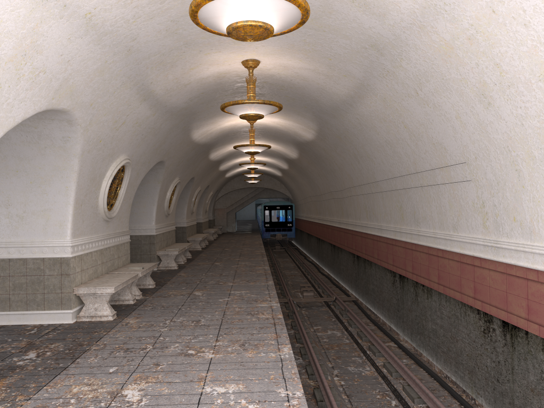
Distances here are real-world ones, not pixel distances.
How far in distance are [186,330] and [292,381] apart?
2.36m

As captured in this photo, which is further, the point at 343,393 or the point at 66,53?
the point at 343,393

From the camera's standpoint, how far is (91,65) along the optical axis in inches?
209

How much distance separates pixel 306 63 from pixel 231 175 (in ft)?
68.9

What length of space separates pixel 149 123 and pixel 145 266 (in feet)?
9.65

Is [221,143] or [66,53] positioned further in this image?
[221,143]

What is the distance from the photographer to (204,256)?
16.4 m

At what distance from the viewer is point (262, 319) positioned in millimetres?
6996

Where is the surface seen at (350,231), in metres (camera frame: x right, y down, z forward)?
(2.34, 0.83, 13.95)

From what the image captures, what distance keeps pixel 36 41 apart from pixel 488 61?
4.15m

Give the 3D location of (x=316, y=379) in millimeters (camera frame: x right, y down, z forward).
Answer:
(671, 2617, 7043)

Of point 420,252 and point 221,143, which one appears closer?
point 420,252

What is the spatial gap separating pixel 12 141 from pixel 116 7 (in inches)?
113

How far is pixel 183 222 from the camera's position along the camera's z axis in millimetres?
18962

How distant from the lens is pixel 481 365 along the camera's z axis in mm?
6217

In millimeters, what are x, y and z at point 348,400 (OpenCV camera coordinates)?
(1106, 2827, 6786)

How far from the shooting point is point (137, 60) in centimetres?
602

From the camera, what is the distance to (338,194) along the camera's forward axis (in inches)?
596

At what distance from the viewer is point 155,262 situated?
12966mm

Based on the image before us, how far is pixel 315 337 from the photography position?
10131mm

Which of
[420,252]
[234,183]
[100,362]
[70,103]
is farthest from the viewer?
[234,183]

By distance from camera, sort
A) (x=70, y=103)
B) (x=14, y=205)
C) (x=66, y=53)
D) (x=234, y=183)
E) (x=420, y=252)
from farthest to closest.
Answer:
1. (x=234, y=183)
2. (x=420, y=252)
3. (x=14, y=205)
4. (x=70, y=103)
5. (x=66, y=53)

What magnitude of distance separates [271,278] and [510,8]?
8214 millimetres
